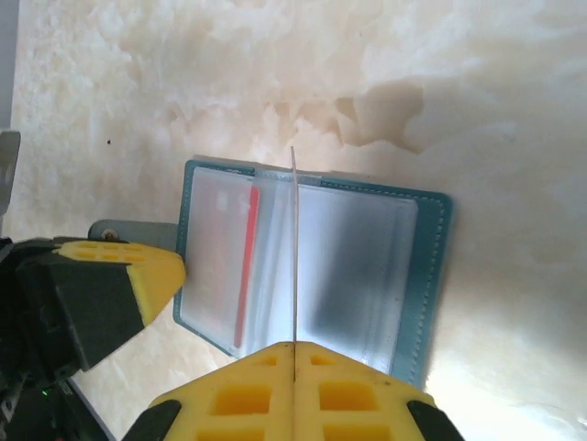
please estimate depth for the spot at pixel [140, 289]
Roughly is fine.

~0.18 m.

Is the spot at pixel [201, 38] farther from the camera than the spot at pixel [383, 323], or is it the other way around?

The spot at pixel [201, 38].

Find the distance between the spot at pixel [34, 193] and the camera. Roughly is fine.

~0.41 m.

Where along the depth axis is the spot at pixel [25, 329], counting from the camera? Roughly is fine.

~0.16 m.

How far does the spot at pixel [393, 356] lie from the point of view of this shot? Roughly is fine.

~0.14 m.

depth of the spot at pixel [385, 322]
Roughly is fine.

~0.14 m.

